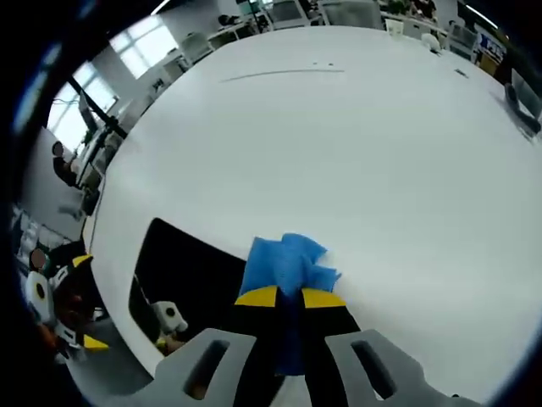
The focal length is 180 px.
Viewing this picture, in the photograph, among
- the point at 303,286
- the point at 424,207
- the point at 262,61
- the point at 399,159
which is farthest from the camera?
the point at 262,61

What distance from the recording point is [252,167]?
0.647 ft

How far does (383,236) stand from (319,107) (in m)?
0.183

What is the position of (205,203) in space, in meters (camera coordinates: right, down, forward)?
(-0.089, -0.003, 0.195)

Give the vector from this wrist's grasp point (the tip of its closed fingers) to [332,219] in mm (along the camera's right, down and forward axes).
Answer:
(33, -43, 23)

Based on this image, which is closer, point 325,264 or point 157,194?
point 325,264

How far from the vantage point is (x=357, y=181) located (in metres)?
0.158

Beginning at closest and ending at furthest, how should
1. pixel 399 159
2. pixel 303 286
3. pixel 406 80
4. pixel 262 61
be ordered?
pixel 303 286, pixel 399 159, pixel 406 80, pixel 262 61

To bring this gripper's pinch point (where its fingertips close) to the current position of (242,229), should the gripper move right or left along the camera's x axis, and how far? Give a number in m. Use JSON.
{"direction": "left", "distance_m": 0.049}

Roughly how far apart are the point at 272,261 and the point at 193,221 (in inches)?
4.83

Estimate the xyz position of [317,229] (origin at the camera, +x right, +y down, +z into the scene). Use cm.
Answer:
(3.1, 2.0, 15.0)

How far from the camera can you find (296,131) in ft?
0.668

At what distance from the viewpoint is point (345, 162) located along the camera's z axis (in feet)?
0.556

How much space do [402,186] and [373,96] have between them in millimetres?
156

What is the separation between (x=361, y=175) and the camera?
15.9cm

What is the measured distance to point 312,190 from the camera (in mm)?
166

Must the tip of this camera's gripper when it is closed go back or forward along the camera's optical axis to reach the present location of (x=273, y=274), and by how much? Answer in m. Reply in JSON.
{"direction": "back", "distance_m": 0.018}

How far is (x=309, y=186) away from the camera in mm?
169

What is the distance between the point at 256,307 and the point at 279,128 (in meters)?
0.202

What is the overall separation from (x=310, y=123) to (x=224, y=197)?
0.136m

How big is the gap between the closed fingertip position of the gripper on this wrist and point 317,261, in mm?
23

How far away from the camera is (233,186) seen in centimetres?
19.3

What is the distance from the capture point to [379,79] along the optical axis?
0.220 metres

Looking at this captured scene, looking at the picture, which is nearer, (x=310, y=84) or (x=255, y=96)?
(x=310, y=84)

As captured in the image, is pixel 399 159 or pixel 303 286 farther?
pixel 399 159

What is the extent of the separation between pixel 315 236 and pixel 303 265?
0.044 metres

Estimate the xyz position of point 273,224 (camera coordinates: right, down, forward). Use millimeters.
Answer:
(-7, 17, 162)
